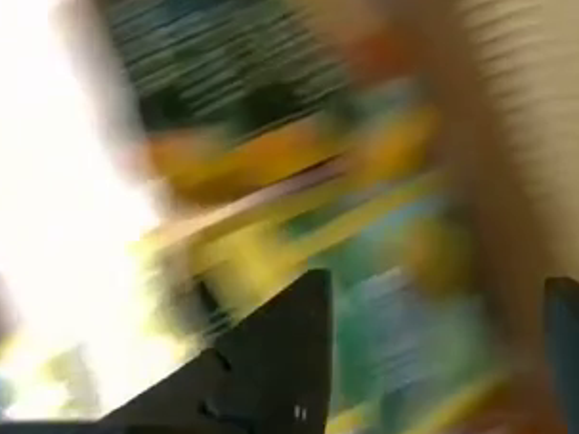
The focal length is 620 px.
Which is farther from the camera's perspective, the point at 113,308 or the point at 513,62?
the point at 113,308

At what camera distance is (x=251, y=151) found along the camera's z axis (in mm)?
151

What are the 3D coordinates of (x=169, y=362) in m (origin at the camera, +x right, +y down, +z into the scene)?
(-0.058, 0.072, 0.325)

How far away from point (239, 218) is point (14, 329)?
0.320m

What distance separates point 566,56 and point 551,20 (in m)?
0.012

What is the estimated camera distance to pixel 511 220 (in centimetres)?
18.9

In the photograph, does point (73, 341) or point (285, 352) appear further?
point (73, 341)

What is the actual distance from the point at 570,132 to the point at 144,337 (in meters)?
0.237

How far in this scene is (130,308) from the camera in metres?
0.332

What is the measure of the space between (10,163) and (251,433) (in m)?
0.347

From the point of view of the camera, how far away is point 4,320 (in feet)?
1.402

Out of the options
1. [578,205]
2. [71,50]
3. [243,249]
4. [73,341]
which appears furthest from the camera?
[73,341]

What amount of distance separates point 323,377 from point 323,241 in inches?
2.30

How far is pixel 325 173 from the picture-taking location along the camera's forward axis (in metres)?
0.150

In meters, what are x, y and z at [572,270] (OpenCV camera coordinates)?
(0.089, 0.017, 0.185)

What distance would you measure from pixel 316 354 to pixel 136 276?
24.5cm

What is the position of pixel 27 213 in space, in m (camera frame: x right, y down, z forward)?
(-0.145, -0.003, 0.376)

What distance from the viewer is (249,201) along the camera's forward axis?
0.152m

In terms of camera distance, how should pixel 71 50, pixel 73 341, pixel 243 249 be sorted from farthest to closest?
pixel 73 341 → pixel 71 50 → pixel 243 249

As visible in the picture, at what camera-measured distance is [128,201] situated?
0.315m

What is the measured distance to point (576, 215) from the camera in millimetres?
179

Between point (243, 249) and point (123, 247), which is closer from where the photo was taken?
point (243, 249)

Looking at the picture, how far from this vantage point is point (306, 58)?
155mm
